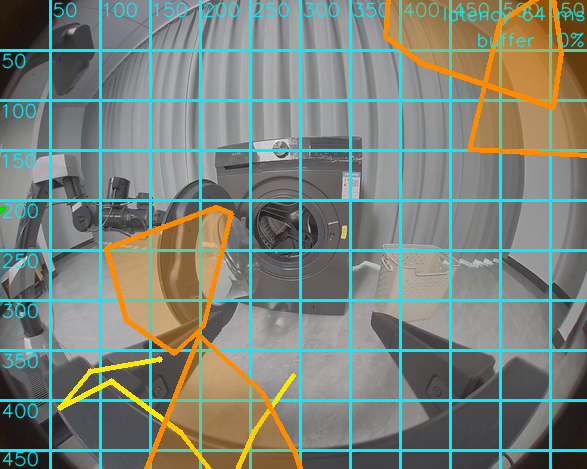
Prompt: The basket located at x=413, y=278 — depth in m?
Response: 0.589 m

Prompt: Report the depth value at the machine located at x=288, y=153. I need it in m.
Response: 0.543 m

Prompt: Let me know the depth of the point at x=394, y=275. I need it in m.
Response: 0.635 m

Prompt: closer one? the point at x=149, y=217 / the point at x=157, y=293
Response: The point at x=149, y=217

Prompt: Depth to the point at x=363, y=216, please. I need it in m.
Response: 1.091 m

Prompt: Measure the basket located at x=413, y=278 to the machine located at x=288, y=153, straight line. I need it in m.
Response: 0.740 m

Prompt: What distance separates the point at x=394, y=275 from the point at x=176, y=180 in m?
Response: 1.757 m

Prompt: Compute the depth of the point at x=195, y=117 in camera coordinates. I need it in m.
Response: 1.015 m

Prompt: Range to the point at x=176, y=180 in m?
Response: 1.203 m

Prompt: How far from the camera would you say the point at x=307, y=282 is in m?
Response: 0.725 m

